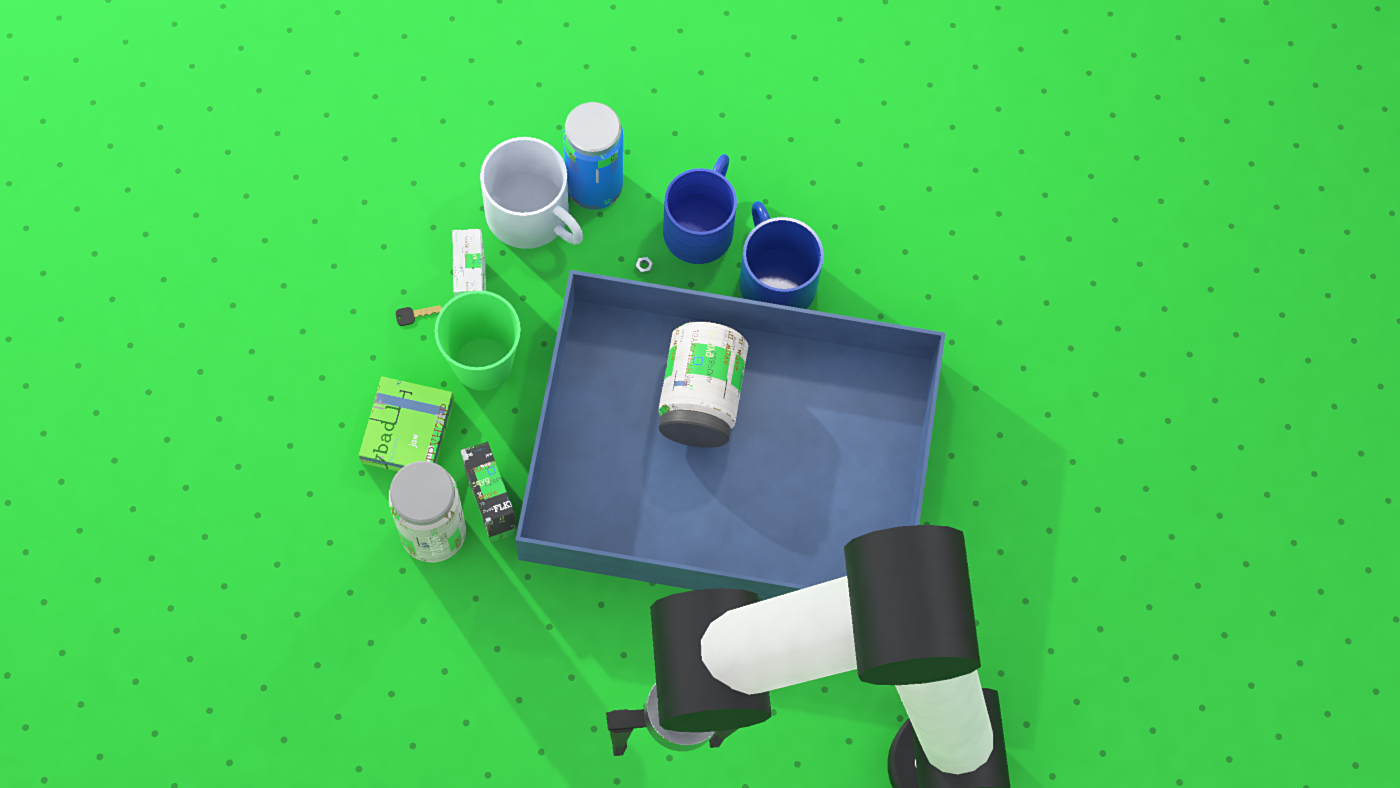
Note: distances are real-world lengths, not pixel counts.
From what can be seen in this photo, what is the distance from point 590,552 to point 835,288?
1.381 feet

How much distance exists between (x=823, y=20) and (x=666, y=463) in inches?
22.14

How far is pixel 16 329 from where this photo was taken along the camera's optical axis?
2375mm

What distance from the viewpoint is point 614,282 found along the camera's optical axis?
234.1 centimetres

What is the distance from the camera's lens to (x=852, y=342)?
2.39 metres

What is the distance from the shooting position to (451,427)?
7.725ft

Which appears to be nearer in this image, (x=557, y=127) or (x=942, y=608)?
(x=942, y=608)

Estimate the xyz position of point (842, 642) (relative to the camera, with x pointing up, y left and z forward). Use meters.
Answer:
(-0.179, -0.103, 1.602)

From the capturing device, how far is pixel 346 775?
222.7 centimetres

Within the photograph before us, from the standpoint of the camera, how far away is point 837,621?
1601 mm

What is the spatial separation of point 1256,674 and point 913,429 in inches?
17.13

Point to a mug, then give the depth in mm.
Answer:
(527, 194), 2444 mm

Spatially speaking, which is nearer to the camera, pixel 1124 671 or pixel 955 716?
pixel 955 716

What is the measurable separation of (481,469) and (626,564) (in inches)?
6.94

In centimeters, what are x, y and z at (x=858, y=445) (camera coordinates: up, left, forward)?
(-5.5, -16.8, 236.0)

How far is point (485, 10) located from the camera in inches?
99.39

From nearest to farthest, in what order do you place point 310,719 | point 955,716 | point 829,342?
point 955,716 < point 310,719 < point 829,342

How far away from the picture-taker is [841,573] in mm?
2312
